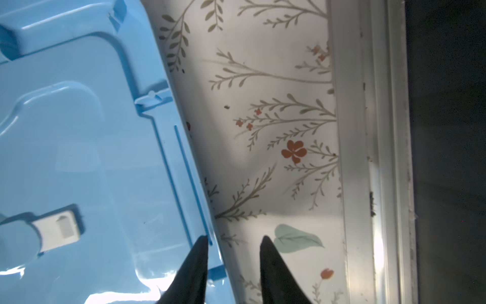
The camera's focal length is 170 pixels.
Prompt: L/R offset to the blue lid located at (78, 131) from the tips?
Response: 0.094 meters left

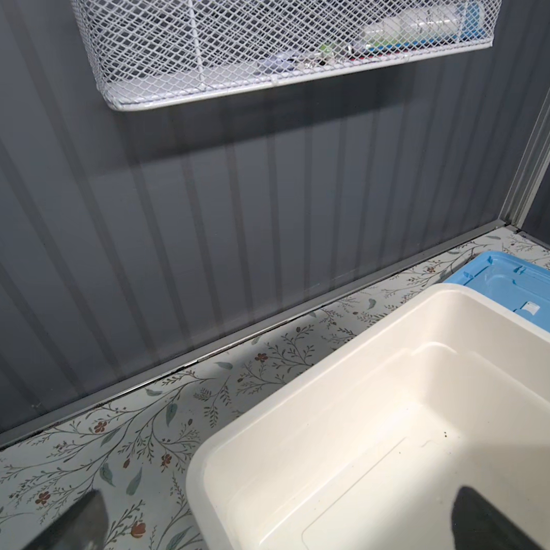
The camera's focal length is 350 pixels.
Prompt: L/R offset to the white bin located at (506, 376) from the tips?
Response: 0.235 meters right

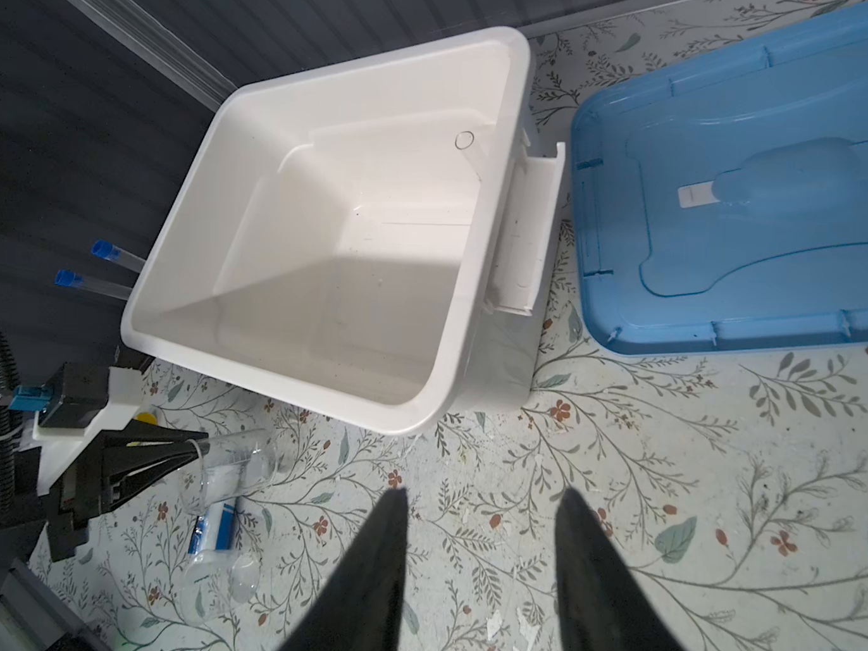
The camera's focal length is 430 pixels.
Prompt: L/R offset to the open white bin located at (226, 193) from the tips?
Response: 0.242 meters left

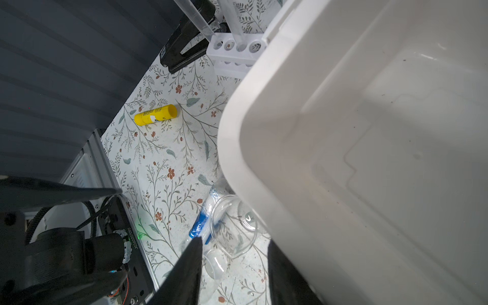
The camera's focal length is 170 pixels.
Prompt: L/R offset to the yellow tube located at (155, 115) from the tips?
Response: 0.154 meters left

